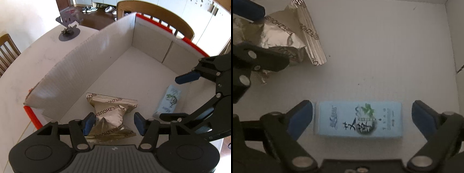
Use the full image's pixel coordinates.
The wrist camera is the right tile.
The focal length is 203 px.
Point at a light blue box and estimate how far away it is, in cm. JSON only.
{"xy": [359, 120], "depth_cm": 15.5}
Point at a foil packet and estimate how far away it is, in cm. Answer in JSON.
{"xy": [294, 37], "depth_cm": 18.3}
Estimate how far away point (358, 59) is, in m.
0.215
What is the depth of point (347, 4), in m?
0.248
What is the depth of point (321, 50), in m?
0.200
